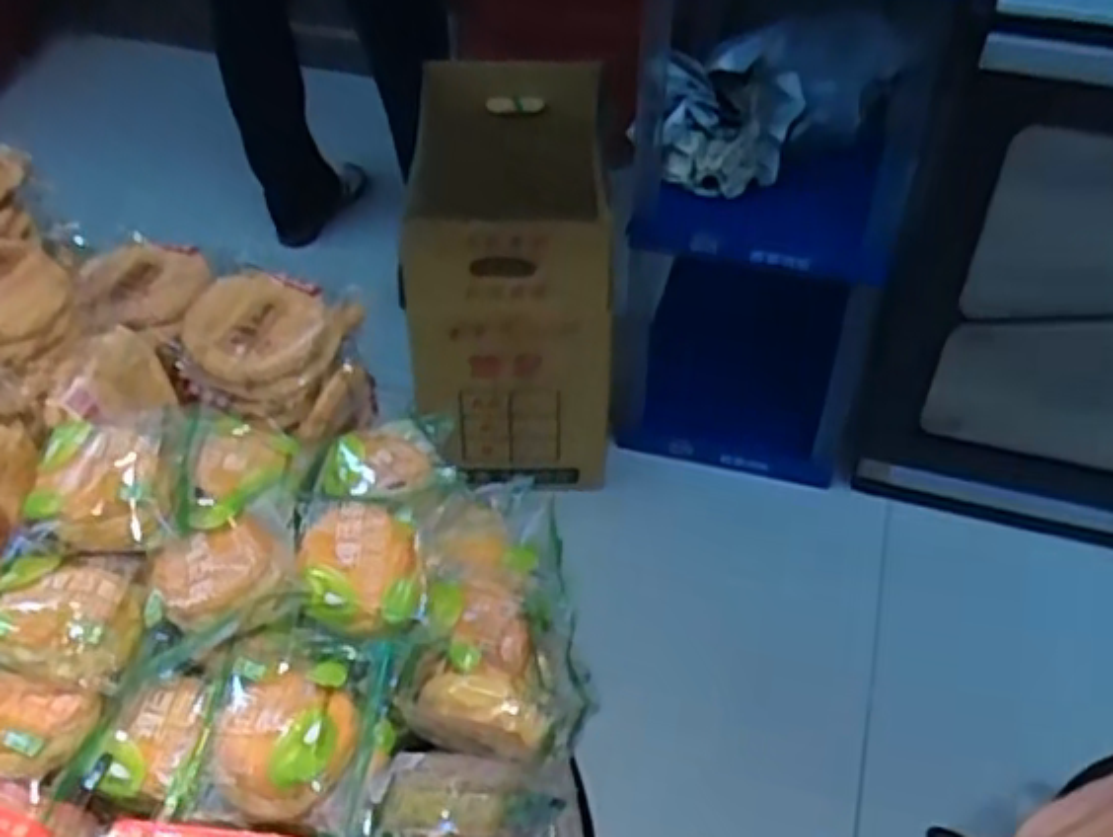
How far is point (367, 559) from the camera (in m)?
0.45
